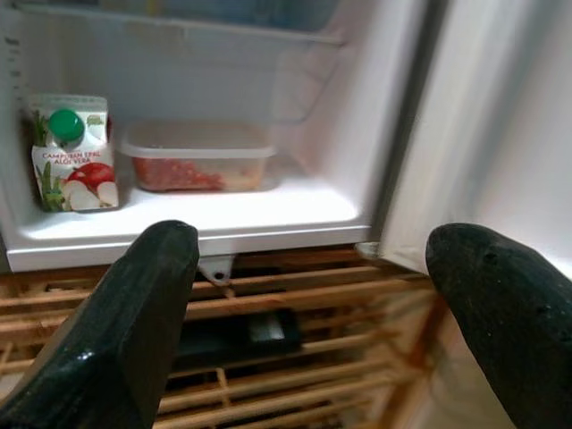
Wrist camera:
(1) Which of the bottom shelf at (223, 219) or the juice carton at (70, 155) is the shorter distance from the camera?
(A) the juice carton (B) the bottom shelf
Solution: A
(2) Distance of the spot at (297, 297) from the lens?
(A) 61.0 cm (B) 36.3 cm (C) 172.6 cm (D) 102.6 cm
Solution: B
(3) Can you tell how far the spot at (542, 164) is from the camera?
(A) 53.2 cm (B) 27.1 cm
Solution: B
